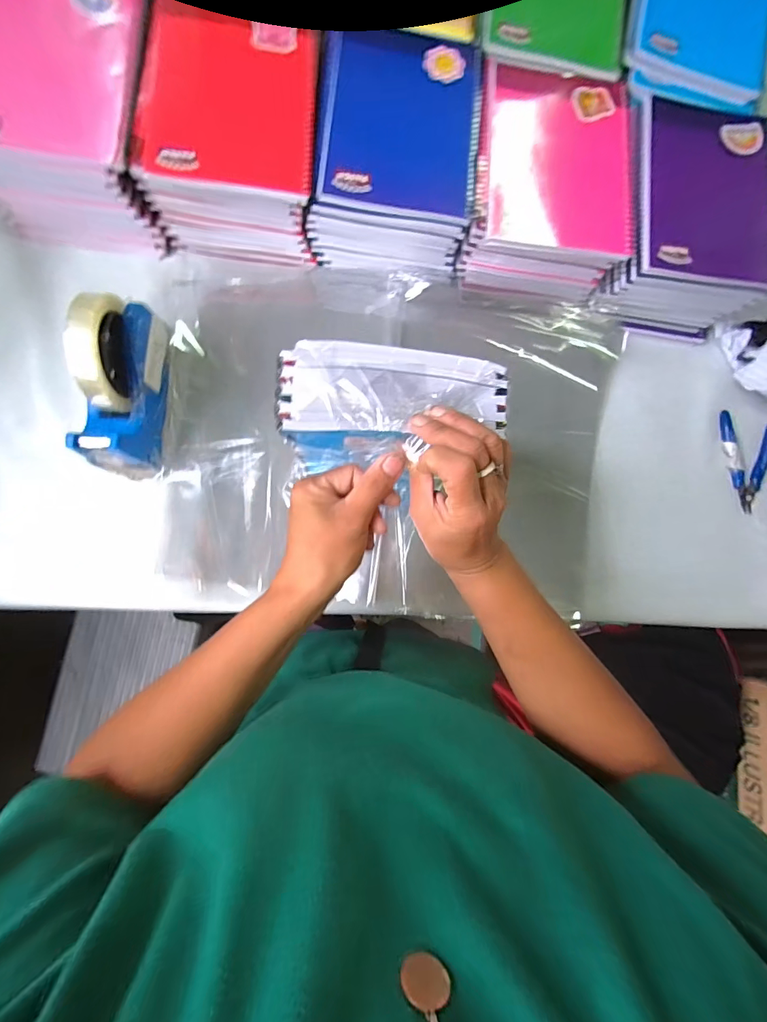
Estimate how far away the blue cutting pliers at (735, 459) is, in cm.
50.8
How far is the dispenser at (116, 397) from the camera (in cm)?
40.0
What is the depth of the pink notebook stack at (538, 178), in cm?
45.0
